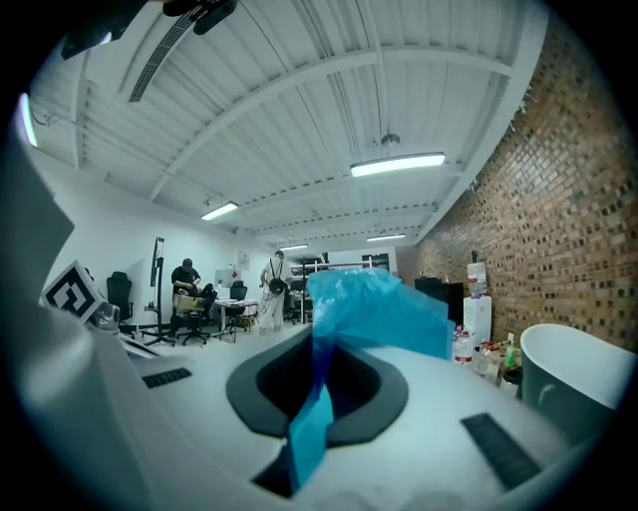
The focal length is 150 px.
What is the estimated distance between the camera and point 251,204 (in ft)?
9.592

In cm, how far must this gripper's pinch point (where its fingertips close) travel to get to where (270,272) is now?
262.6

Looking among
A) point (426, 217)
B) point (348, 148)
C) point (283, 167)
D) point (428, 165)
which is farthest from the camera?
point (426, 217)

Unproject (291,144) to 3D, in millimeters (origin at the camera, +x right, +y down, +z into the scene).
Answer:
(-379, -1404, 1662)

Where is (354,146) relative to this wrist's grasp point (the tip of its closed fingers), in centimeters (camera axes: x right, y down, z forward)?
(44.2, -145.2, 158.5)

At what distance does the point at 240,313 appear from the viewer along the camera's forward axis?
319.1cm

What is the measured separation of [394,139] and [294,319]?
462.7 centimetres

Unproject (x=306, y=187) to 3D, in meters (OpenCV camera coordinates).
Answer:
(-0.257, -1.169, 2.511)

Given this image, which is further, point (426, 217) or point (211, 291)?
point (426, 217)

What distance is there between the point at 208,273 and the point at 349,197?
3.883 m

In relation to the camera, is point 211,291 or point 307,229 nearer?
point 211,291

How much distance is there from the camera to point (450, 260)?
2.420 metres

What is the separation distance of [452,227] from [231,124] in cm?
373.3

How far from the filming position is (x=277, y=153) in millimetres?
1788

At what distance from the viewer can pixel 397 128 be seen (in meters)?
1.343

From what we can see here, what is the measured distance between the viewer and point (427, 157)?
1.242m

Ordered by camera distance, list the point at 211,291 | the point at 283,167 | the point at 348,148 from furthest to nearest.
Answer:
the point at 211,291 > the point at 283,167 > the point at 348,148

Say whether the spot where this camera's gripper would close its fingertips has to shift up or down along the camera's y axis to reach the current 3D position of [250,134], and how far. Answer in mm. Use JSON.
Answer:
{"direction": "up", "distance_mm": 1499}

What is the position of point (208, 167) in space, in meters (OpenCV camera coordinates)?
(-1.752, -1.346, 1.825)

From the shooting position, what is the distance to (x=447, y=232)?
245.8cm

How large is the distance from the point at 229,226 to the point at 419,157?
4.676 meters

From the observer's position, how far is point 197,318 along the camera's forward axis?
6.964ft

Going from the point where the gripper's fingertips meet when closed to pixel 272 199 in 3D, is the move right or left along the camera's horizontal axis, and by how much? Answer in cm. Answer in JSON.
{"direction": "left", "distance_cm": 93.5}

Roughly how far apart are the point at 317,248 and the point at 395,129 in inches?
159.02

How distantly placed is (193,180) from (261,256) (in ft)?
10.810

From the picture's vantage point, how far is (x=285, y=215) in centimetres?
367.5
